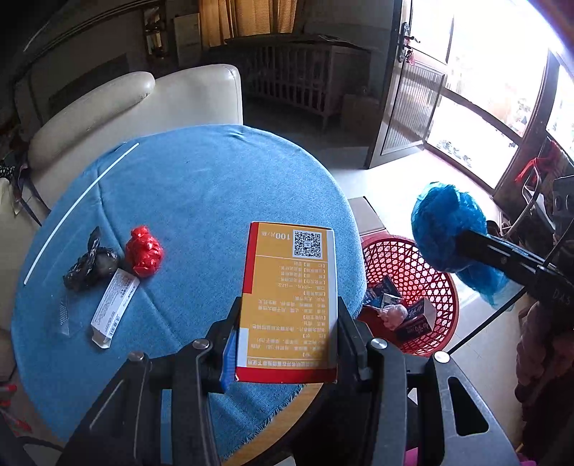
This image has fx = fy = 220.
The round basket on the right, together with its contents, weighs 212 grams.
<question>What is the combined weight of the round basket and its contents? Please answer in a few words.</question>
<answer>212 grams</answer>
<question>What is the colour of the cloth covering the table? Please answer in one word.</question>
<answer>Blue</answer>
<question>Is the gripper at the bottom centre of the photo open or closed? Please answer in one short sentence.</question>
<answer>The gripper is closed around a carton.</answer>
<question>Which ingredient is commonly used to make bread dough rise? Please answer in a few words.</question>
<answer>Yeast</answer>
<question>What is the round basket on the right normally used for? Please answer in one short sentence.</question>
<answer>It is normally used for holding or carrying items.</answer>
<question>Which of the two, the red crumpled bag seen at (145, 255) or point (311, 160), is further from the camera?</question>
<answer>Point (311, 160).</answer>
